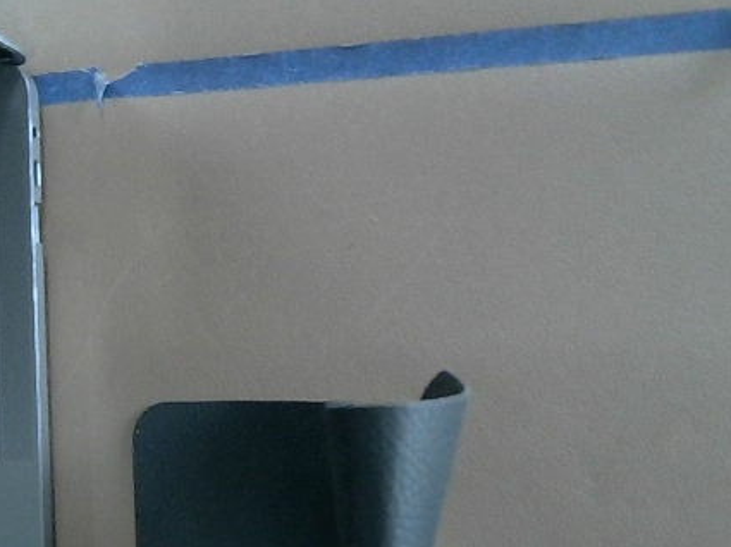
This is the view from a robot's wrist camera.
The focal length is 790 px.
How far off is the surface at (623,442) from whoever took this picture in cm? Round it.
20
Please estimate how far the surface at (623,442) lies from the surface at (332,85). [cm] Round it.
12
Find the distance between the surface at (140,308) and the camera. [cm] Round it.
23
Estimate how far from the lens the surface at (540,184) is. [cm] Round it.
21
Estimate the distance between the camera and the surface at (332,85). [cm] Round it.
23
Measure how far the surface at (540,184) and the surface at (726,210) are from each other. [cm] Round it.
4
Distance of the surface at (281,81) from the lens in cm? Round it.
23
